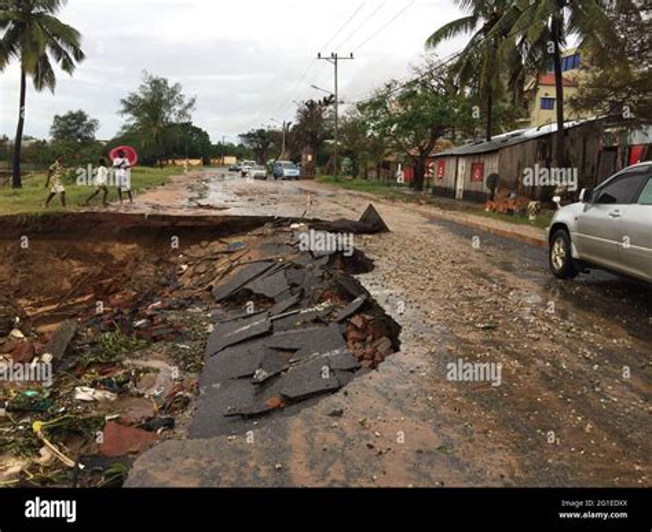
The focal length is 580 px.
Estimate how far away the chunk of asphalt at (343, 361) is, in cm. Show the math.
Opposite edges: (327, 360), (358, 360)
Real size: about 31.8 cm
Apparent size = 358 - 327 = 31 px
Depth = focal length * real size / apparent size = 580 * 31.8 / 31 = 595.0 cm
